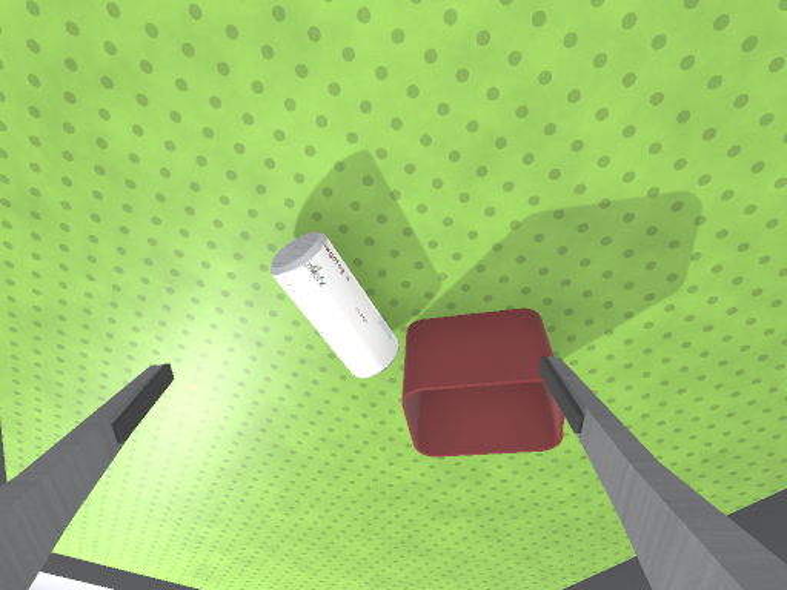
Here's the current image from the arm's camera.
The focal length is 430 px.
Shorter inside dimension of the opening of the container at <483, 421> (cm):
9.0
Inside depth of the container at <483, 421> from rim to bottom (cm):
8.3
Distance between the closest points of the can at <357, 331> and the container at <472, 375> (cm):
0.7
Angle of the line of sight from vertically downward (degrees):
37
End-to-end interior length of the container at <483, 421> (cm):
12.4
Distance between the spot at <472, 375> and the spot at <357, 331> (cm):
10.2
